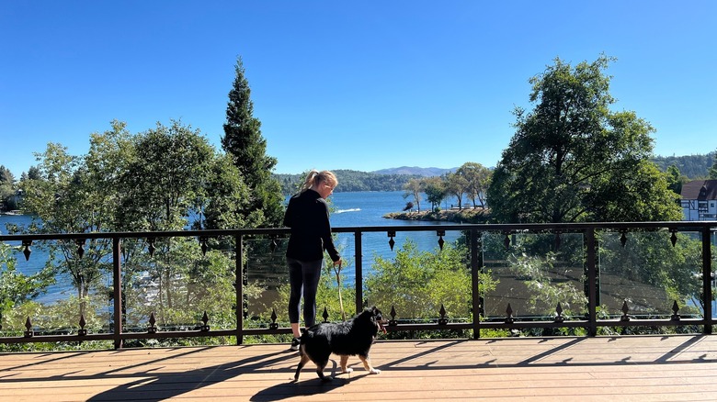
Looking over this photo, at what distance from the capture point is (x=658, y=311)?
3734 millimetres

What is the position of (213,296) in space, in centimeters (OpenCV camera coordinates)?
(-143, 95, 401)

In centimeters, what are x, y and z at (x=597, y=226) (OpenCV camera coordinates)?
(214, 23, 363)

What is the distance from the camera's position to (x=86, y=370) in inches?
117

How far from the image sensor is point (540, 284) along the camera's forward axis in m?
3.77

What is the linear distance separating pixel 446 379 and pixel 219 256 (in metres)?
2.65

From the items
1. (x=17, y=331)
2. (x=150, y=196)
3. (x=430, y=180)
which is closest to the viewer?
(x=17, y=331)

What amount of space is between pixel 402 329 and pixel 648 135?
2086cm

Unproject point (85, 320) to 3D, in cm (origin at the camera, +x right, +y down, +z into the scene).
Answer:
(-246, 108, 365)

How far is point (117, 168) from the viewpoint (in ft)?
53.7

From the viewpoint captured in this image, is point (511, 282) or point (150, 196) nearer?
point (511, 282)

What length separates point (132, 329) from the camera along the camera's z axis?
11.9 feet

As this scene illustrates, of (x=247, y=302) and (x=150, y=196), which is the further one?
(x=150, y=196)

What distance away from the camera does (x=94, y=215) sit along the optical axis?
643 inches

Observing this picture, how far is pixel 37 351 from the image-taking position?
3443 mm

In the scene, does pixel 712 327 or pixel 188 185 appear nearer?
pixel 712 327

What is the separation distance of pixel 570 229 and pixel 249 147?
2704 cm

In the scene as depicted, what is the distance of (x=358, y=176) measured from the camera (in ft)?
211

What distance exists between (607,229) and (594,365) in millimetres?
1390

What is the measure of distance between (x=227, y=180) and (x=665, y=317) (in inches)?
691

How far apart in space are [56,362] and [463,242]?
3.52 metres

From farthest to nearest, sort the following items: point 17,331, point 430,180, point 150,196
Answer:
point 430,180, point 150,196, point 17,331

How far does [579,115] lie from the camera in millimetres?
19625
